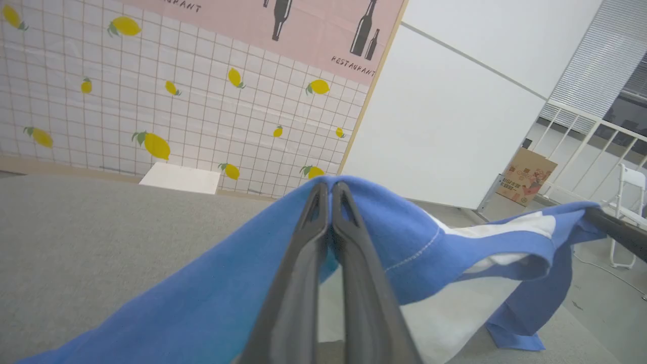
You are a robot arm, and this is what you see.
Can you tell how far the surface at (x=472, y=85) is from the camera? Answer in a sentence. The estimated depth of the surface at (x=472, y=85) from the camera is 120.1cm.
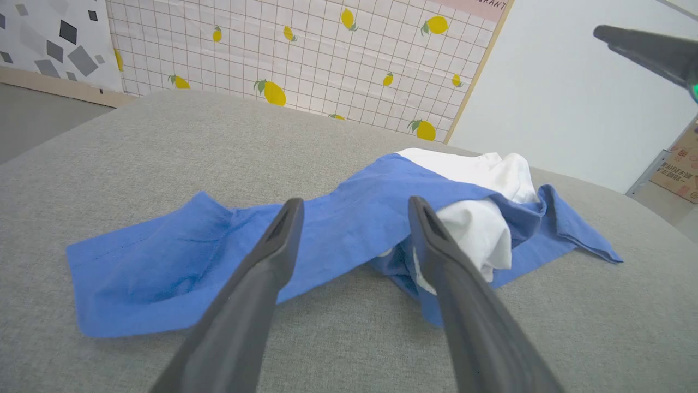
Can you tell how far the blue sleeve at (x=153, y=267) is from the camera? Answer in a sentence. The estimated depth of the blue sleeve at (x=153, y=267) from the camera is 17.2cm.
